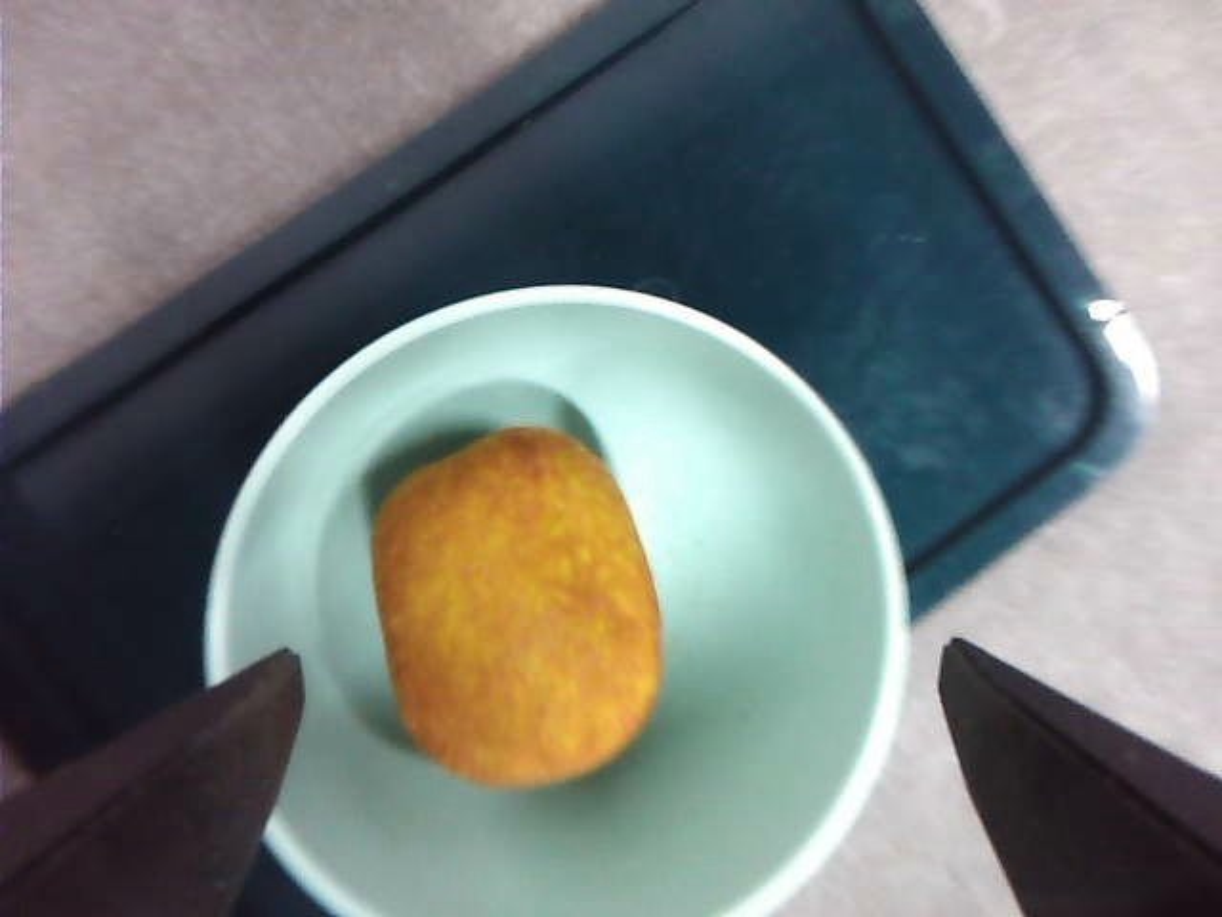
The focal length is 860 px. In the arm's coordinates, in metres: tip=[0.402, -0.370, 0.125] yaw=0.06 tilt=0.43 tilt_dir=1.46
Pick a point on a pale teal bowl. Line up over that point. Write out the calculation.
Pale teal bowl: at (764, 440)
Going straight down, the gripper lands at: (613, 627)
Error right in the image ≈ 0.032 m
Error up in the image ≈ 0.036 m
Image right, in the arm's axes = (cos(yaw), sin(yaw)) = (cos(0.06), sin(0.06)) = (0.998, 0.060)
Image up, in the arm's axes = (-sin(yaw), cos(yaw)) = (-0.060, 0.998)
Move = error right * image right + error up * image up = 0.032 * (0.998, 0.060) + 0.036 * (-0.060, 0.998) = (0.030, 0.038) m
Goal = tip + move = (0.402, -0.370) + (0.030, 0.038) = (0.432, -0.332) m
Length of the move = sqrt(0.030^2 + 0.038^2) = 0.048 m
Lined up to begin with (within 0.02 m)? 0.048 >= 0.02, so no
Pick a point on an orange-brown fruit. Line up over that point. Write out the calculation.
Orange-brown fruit: at (518, 602)
Going straight down, the gripper lands at: (613, 627)
Error right in the image ≈ -0.018 m
Error up in the image ≈ 0.005 m
Image right, in the arm's axes = (cos(yaw), sin(yaw)) = (cos(0.06), sin(0.06)) = (0.998, 0.060)
Image up, in the arm's axes = (-sin(yaw), cos(yaw)) = (-0.060, 0.998)
Move = error right * image right + error up * image up = -0.018 * (0.998, 0.060) + 0.005 * (-0.060, 0.998) = (-0.018, 0.004) m
Goal = tip + move = (0.402, -0.370) + (-0.018, 0.004) = (0.384, -0.366) m
Length of the move = sqrt((-0.018)^2 + 0.004^2) = 0.018 m
Lined up to begin with (within 0.02 m)? 0.018 < 0.02, so yes
